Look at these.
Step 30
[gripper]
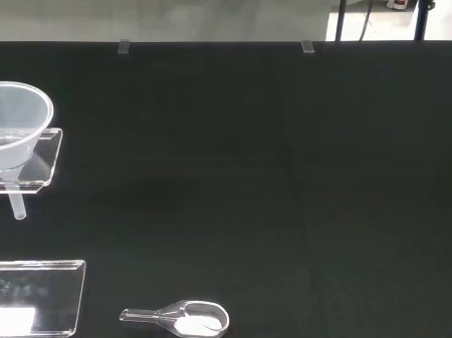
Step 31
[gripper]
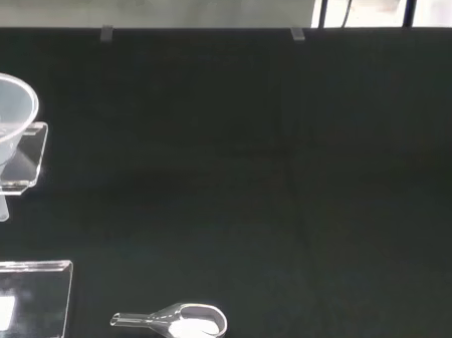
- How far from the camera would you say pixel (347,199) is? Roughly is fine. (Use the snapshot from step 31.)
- approximately 72 centimeters
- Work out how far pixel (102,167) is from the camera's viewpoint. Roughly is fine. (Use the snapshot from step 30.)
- approximately 78 centimeters
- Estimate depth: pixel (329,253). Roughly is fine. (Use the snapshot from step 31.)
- approximately 65 centimeters
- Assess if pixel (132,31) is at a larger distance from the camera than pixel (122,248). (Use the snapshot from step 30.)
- yes
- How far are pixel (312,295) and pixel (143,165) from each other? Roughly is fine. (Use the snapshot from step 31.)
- approximately 27 centimeters
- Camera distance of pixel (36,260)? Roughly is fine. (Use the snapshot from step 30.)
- approximately 66 centimeters
